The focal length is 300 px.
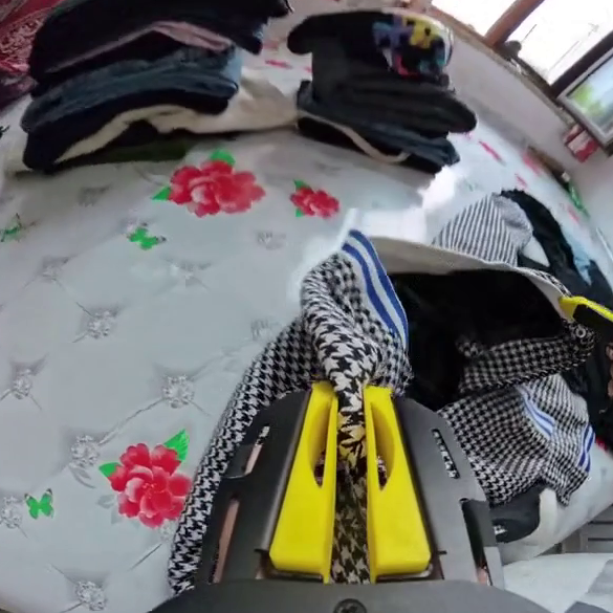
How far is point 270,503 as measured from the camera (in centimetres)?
6.4

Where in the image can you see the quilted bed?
[59,314]

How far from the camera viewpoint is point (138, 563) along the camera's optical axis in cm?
19.3

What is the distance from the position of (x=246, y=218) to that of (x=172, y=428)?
29.5 cm

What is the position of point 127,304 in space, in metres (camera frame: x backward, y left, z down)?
(-0.334, 0.217, -0.013)

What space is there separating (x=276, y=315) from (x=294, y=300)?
33 millimetres

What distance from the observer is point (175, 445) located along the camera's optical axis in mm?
268

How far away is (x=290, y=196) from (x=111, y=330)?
12.76 inches

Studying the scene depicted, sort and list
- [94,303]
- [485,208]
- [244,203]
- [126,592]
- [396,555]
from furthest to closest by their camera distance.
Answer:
1. [485,208]
2. [244,203]
3. [94,303]
4. [126,592]
5. [396,555]

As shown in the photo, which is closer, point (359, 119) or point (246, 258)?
point (246, 258)

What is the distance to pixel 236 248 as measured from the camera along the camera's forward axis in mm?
396

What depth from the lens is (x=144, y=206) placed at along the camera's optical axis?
0.41 meters

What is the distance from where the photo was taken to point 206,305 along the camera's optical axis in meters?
0.35

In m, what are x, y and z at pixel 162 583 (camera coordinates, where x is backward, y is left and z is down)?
(-0.187, 0.159, 0.252)

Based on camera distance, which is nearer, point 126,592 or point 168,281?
point 126,592

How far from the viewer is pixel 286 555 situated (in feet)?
0.17

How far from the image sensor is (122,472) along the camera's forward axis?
241mm

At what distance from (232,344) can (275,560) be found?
29.2 centimetres
